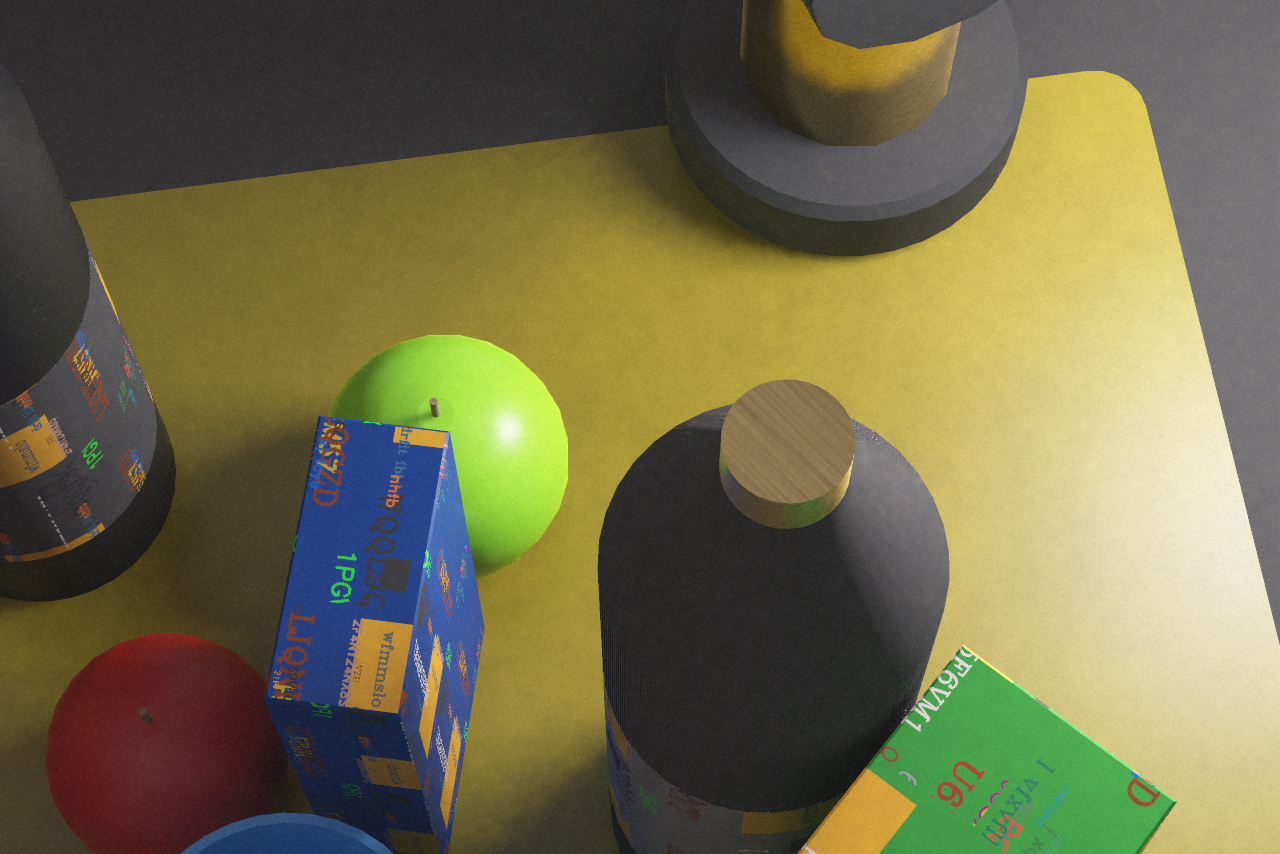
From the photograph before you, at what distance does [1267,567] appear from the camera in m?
0.921

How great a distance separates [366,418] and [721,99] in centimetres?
18.3

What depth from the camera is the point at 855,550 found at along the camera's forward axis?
0.630 metres

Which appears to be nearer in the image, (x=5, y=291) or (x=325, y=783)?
(x=5, y=291)

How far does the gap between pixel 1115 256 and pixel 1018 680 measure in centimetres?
16.4

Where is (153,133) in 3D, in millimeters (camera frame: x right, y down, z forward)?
(-178, -107, 988)

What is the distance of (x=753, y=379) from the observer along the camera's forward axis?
3.110 feet

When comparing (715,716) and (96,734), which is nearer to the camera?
(715,716)

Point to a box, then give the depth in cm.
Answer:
(379, 634), 73.0 cm

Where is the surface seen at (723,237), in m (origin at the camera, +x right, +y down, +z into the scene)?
(0.030, -0.068, 0.970)

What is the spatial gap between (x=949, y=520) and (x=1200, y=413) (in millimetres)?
98

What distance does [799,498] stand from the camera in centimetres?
59.7

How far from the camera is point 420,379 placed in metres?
0.867

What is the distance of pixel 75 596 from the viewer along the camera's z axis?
91.8 centimetres

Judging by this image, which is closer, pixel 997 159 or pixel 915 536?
pixel 915 536

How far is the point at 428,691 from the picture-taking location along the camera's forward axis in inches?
30.59

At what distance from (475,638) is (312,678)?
0.541ft

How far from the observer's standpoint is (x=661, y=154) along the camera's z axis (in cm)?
98.3
